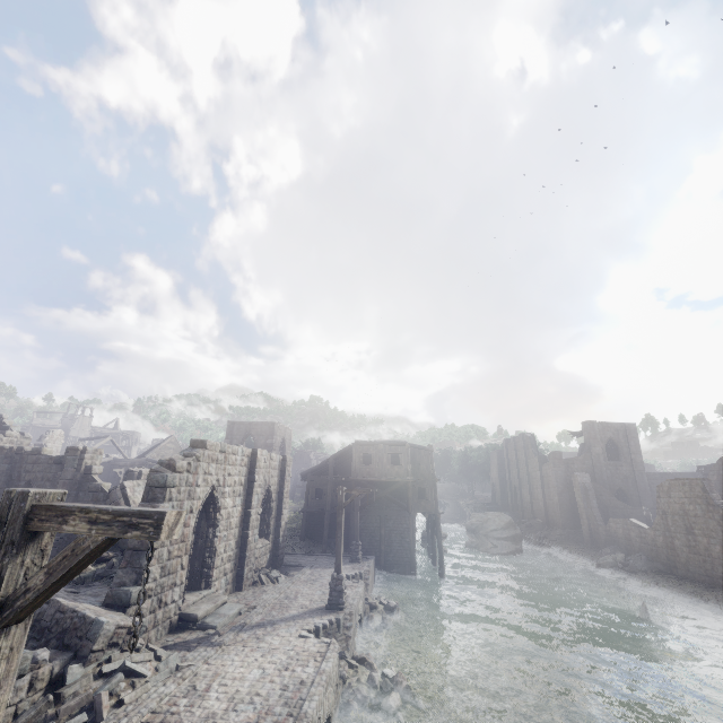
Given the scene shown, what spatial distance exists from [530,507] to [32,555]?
198ft

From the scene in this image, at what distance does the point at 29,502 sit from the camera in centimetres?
278

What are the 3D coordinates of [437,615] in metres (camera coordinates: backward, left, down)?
(-20.44, -4.31, 14.34)

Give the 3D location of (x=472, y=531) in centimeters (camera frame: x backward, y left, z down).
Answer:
(-4772, -1469, 2244)

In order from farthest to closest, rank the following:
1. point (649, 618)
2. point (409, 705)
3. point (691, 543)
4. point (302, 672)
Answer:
point (691, 543)
point (649, 618)
point (409, 705)
point (302, 672)

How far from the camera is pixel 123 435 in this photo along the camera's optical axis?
3147 inches

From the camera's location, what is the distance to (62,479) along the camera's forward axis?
19.7m

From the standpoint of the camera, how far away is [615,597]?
25062 millimetres

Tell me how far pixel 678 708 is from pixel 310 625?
43.4ft

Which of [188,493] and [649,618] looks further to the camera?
[649,618]

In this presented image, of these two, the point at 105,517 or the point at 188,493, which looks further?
the point at 188,493

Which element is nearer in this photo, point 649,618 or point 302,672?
point 302,672

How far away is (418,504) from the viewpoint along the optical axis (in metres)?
31.0

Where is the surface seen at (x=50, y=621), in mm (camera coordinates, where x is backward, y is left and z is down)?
(-9453, 8139, 6809)

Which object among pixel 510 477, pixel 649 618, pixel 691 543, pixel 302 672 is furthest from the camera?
pixel 510 477

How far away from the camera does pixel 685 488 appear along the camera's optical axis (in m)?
26.6

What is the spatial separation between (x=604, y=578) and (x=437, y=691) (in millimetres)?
23831

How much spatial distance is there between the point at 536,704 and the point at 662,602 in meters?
17.6

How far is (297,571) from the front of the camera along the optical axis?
2159 centimetres

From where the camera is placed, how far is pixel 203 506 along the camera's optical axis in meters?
15.7

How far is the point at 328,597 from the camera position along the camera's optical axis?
55.0ft

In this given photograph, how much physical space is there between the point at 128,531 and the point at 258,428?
136 ft

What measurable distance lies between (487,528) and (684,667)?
3138cm
